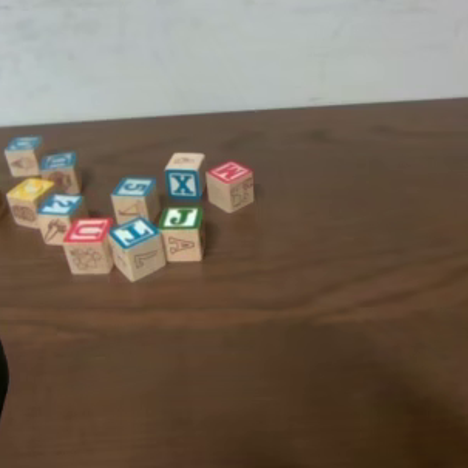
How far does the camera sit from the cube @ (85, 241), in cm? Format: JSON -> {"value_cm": 35.9}
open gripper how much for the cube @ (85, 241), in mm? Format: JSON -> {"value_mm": 34}
